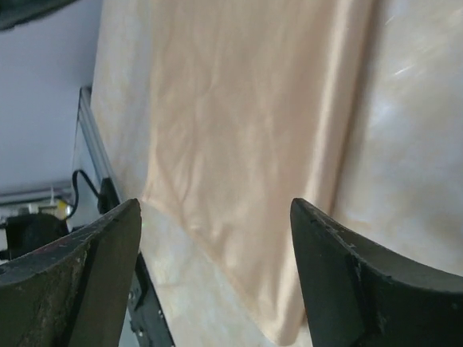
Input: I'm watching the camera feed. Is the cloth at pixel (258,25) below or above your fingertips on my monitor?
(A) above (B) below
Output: A
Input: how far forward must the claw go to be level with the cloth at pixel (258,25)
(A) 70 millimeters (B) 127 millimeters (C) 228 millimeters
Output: B
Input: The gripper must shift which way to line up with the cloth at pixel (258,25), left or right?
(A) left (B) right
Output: B
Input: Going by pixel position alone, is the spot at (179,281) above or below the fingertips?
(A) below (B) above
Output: A
